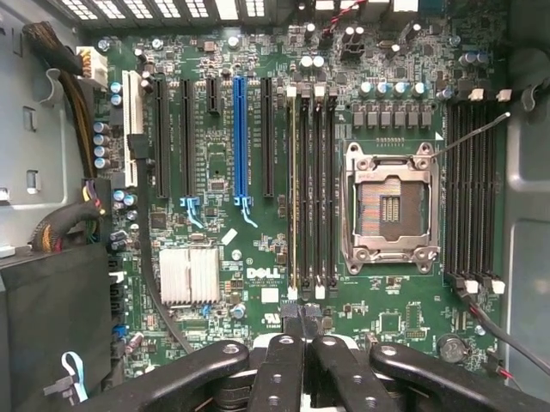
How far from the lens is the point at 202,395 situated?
0.092 metres

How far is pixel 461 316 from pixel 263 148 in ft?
0.688

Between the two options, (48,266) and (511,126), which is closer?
(48,266)

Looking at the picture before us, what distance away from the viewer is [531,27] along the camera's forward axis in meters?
0.235

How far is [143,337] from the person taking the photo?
27.4 centimetres

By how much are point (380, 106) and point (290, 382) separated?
0.757ft

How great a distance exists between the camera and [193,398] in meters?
0.089

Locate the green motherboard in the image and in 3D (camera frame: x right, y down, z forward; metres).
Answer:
[214, 128], at (-0.047, -0.064, 0.264)

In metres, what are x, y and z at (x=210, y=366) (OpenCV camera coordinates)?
(-0.017, 0.043, 0.092)

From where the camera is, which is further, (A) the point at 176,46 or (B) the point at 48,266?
(A) the point at 176,46

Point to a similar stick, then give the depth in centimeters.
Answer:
(292, 188), 26.3 centimeters

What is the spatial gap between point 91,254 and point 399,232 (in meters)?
0.224

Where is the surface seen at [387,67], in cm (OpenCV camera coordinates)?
(8.8, -11.1, 26.1)

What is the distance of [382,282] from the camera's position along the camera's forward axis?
10.64 inches

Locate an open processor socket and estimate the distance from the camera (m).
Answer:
(392, 205), 0.264 m

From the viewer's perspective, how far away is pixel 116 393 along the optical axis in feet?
0.258

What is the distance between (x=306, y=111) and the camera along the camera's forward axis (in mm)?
260

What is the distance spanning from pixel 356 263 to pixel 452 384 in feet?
0.599

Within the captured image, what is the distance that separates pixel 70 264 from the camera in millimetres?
203
